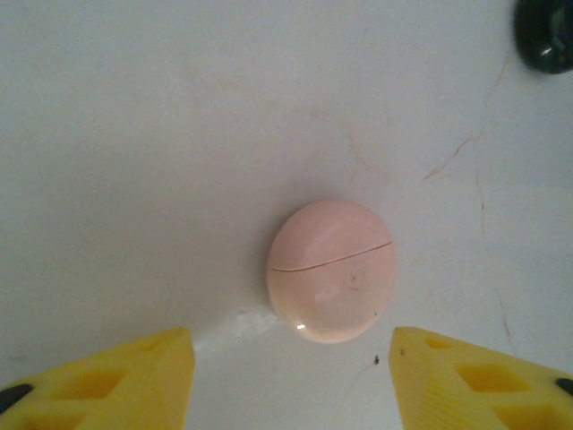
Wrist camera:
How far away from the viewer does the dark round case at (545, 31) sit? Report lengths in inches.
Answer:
6.4 in
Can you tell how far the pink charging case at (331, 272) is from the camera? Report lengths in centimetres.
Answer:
11.3 cm
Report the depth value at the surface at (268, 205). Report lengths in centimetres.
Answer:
12.1 cm
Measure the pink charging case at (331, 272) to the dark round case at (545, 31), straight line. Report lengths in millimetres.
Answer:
157 mm
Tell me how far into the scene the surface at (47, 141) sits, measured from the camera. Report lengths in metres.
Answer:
0.090 m
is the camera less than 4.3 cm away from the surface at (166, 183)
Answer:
no
